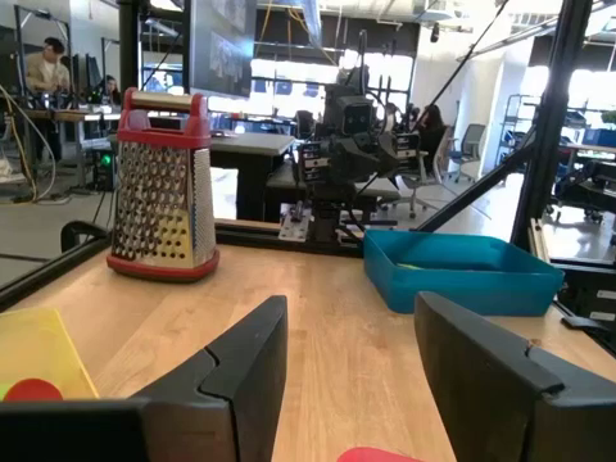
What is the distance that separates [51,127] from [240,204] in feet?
13.54

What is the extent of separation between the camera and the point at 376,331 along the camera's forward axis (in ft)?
1.67

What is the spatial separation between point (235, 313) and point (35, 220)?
3769 mm

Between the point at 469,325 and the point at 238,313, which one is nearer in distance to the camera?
the point at 469,325

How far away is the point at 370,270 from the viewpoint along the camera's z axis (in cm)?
65.7

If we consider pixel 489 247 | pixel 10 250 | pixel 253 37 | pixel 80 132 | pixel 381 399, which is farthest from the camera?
pixel 80 132

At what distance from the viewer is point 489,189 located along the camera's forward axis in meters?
0.74

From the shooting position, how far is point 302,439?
33.1cm

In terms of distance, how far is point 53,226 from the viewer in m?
3.44

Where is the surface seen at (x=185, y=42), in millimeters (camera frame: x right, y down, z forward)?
(-280, -430, 951)

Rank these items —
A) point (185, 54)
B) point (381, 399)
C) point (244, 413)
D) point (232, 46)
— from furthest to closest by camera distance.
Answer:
point (232, 46) > point (185, 54) > point (381, 399) > point (244, 413)

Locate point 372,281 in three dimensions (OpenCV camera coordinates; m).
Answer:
(0.101, 0.079, 0.650)

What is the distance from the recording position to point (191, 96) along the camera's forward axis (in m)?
0.56

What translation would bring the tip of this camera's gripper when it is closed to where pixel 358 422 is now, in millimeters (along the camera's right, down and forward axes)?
(33, 145, 245)

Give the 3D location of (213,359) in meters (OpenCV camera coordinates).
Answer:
(-0.016, 0.022, 0.070)

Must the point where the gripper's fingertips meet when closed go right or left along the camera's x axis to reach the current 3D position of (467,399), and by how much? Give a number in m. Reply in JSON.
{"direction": "right", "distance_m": 0.020}

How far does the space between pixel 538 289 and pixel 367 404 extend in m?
0.33

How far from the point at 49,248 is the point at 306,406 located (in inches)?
125.87

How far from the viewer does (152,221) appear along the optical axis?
0.57 m

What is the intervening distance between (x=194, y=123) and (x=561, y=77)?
58.9 centimetres

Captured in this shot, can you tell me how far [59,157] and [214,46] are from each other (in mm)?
4081

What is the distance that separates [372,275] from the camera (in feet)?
2.13

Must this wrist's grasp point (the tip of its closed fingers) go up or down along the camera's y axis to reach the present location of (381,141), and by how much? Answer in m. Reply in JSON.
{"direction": "up", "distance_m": 0.144}

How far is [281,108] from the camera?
4814 millimetres

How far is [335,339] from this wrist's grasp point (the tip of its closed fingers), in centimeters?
39.1

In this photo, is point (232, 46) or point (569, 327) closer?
point (569, 327)

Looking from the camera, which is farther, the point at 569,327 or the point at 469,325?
the point at 569,327
